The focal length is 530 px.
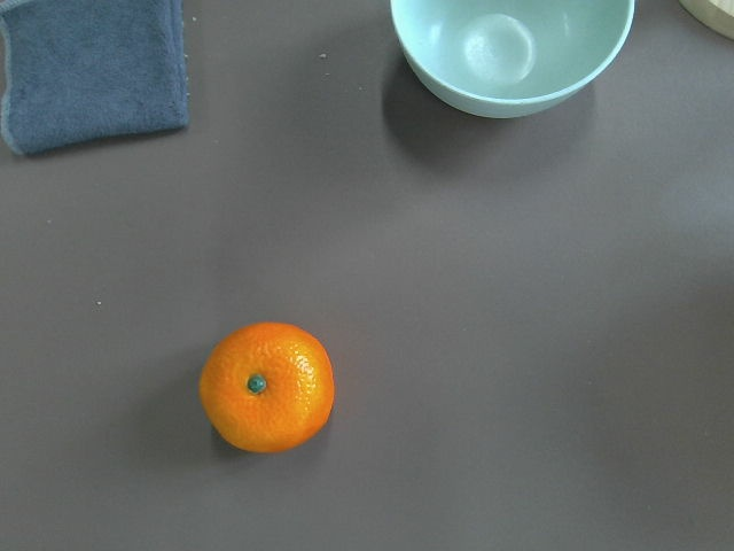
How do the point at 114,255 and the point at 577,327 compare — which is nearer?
the point at 577,327

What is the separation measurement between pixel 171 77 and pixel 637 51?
30.9 cm

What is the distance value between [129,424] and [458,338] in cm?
21.0

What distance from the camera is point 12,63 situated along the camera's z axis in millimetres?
365

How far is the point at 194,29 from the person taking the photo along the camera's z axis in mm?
374

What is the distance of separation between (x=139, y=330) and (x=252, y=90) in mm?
176

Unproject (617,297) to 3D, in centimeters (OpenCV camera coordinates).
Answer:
(15.0, 1.5, 31.9)

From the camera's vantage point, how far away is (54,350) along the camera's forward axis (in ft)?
1.115

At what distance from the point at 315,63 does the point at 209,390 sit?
22.7 centimetres

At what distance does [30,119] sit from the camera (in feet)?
1.164

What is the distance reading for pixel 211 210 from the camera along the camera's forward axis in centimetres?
34.9

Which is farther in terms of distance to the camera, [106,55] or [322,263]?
[106,55]

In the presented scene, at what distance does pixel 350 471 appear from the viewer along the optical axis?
313mm

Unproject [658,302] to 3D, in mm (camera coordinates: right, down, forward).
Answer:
(174, 17, 317)

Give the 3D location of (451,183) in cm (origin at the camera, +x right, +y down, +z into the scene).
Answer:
(5.3, -5.8, 34.0)

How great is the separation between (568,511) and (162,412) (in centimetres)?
24.7

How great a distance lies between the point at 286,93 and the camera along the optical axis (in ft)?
1.182

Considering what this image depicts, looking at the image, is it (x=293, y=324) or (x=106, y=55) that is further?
(x=106, y=55)

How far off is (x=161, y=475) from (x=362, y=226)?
0.196 m

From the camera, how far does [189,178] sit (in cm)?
35.5

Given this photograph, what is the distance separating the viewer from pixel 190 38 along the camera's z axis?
1.224ft
